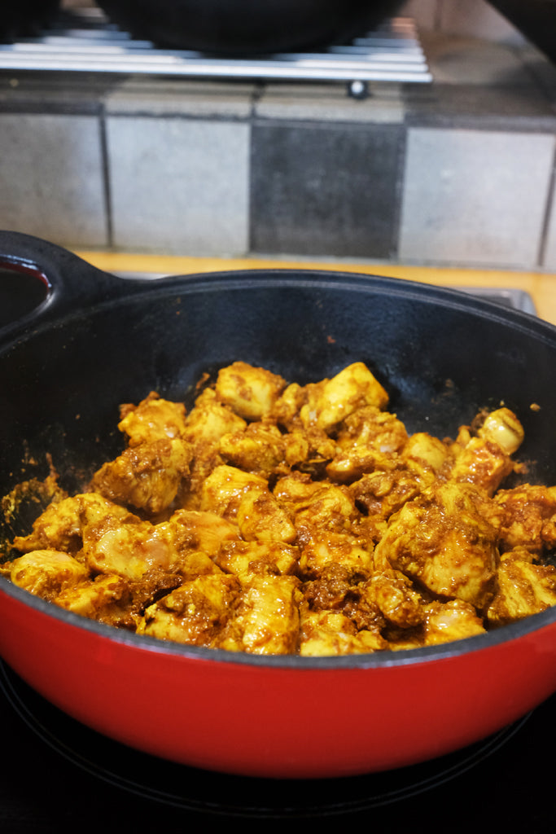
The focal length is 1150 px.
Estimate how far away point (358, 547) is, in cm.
50.3
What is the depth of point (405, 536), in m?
0.485
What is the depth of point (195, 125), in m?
0.740
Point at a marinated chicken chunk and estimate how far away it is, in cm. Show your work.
Position in the image: (444, 544)
Endpoints: (397, 512), (492, 579)
Apparent span = √((492 − 397)² + (579 − 512)²) = 116 px
Physical span ≈ 4.9 cm
Distance = focal length × physical span / apparent span = 1150 × 4.9 / 116 = 48.6 cm
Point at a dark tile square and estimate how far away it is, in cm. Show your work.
Position in the image: (325, 189)
Endpoints: (251, 191), (398, 186)
Apparent span = √((398 − 251)² + (191 − 186)²) = 147 px
Physical span ≈ 9.6 cm
Distance = focal length × physical span / apparent span = 1150 × 9.6 / 147 = 75.1 cm
